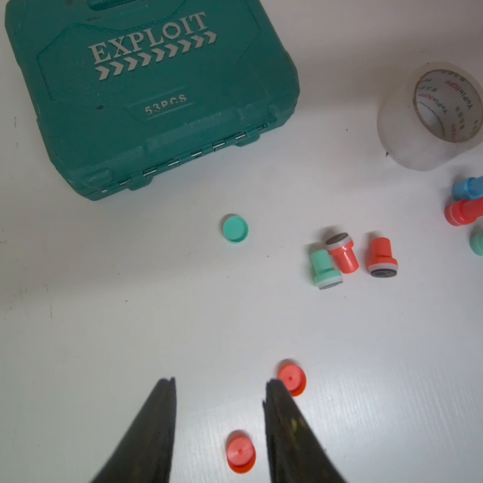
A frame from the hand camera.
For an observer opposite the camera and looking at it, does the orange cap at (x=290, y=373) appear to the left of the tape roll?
no
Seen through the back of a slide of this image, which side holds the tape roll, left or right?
left
